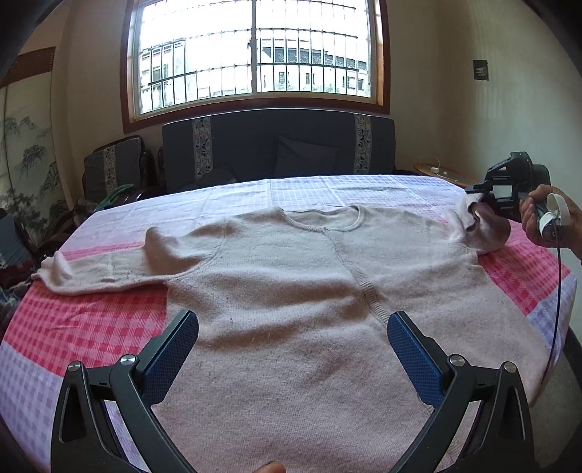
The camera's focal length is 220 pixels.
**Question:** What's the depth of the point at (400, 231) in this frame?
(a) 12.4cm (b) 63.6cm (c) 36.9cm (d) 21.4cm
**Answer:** c

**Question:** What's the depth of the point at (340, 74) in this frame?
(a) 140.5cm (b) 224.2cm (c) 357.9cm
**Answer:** a

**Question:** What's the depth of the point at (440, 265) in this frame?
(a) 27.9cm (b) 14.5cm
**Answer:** a

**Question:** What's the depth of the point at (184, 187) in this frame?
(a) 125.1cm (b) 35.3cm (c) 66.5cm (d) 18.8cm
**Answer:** a

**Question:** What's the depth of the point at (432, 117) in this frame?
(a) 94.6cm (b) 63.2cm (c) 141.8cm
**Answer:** c

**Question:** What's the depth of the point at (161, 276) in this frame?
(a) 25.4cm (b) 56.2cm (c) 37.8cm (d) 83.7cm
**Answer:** a

